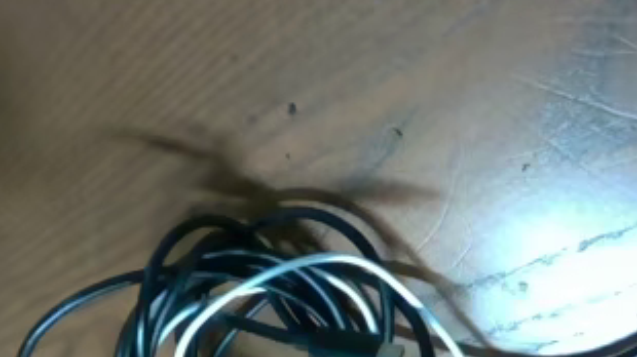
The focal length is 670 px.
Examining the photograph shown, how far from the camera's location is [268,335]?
237 mm

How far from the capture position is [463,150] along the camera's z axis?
22.0cm

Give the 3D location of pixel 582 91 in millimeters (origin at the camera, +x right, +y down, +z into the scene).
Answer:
(74, -24, 203)

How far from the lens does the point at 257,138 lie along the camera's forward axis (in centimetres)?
24.4

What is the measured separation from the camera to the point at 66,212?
0.948 feet

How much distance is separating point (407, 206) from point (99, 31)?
5.26 inches

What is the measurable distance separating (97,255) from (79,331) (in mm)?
48

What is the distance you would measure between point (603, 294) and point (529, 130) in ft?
0.189

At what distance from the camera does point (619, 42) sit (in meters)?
0.196

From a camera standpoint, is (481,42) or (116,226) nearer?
(481,42)

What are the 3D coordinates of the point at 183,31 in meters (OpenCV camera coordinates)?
(-0.049, -0.053, 0.241)

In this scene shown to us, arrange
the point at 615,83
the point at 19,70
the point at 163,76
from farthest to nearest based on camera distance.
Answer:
the point at 19,70 > the point at 163,76 > the point at 615,83

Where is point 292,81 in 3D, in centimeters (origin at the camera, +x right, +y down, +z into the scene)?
(-1.0, -3.3, 23.3)

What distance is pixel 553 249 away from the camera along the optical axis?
0.719ft

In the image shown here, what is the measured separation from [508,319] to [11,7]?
22.5 centimetres

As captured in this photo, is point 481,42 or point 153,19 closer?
point 481,42

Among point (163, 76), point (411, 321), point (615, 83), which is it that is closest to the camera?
point (615, 83)

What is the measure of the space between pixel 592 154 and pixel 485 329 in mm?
69

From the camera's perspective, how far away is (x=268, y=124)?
24.1 centimetres

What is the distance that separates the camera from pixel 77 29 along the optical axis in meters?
0.257

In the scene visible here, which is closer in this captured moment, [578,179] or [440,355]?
[578,179]

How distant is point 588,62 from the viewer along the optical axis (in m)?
0.200

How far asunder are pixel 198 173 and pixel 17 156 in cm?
9.4
